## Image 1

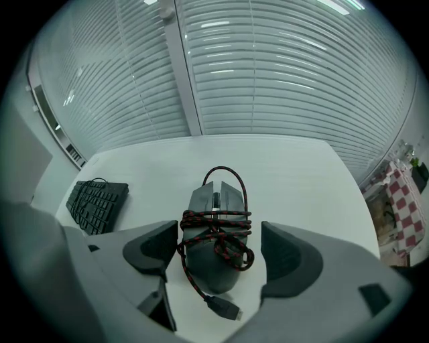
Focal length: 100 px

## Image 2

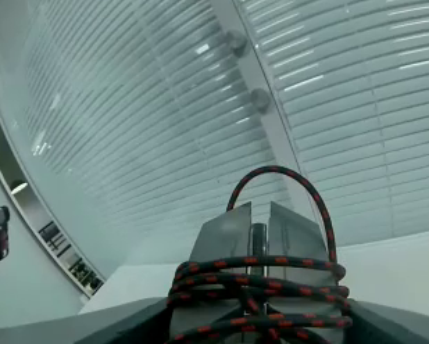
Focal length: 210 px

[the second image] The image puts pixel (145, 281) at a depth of 26.7 inches.
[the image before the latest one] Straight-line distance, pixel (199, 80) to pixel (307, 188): 19.0 inches.
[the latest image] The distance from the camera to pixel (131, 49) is 17.0 inches.
